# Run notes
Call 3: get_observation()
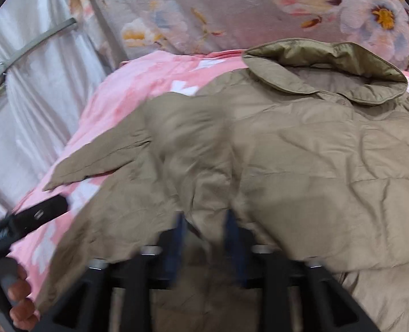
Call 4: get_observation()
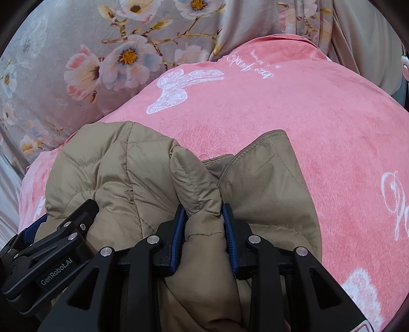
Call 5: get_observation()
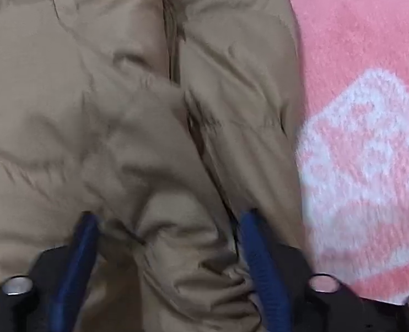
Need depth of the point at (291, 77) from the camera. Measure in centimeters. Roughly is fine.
16 centimeters.
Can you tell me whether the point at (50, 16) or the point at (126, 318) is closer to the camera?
The point at (126, 318).
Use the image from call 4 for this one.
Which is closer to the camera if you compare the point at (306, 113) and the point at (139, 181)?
The point at (139, 181).
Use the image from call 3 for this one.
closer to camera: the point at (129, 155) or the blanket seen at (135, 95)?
The point at (129, 155).
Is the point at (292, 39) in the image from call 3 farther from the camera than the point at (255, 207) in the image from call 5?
Yes.
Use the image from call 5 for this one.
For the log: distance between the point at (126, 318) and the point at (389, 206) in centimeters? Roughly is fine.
12 centimeters.
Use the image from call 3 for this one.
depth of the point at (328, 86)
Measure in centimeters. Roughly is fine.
20 centimeters.
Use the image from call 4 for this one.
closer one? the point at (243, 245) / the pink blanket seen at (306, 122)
The point at (243, 245).
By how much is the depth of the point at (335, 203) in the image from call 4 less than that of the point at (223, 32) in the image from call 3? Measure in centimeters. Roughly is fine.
28 centimeters.
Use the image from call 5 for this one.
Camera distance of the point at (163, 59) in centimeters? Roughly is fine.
15 centimeters.
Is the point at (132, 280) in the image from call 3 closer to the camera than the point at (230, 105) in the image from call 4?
Yes.
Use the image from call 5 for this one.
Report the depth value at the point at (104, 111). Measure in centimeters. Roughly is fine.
13 centimeters.
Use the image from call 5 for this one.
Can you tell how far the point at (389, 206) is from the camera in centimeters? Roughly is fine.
13 centimeters.
